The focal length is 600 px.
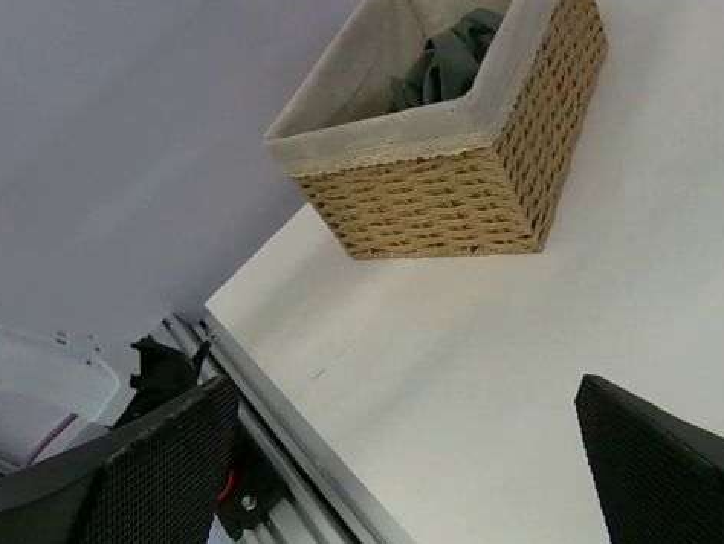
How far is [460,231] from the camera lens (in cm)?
60.9

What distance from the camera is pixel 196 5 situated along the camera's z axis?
0.755 metres

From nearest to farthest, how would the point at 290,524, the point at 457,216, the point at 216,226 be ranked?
1. the point at 290,524
2. the point at 457,216
3. the point at 216,226

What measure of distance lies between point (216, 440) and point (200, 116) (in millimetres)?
730

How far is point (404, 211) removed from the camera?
24.52 inches

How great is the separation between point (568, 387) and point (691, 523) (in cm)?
40.9

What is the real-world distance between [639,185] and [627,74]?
0.643 feet

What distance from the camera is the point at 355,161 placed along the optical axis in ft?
1.921

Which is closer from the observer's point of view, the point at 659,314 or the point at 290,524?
the point at 659,314

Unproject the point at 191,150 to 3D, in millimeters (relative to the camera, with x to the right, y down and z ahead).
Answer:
(-220, -157, 811)

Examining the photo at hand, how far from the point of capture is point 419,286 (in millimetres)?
645

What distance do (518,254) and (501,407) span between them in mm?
172

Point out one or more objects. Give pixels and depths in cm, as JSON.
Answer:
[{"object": "wicker basket", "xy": [443, 191], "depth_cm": 57.5}, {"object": "dark grey t-shirt", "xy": [443, 61], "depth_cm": 61.2}]

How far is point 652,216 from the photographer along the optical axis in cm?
53.7

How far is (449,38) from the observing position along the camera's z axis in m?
0.623

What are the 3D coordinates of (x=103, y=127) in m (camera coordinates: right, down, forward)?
(-0.306, -0.170, 0.748)

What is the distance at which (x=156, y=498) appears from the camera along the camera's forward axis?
4.08 inches

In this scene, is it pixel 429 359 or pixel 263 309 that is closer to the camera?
pixel 429 359
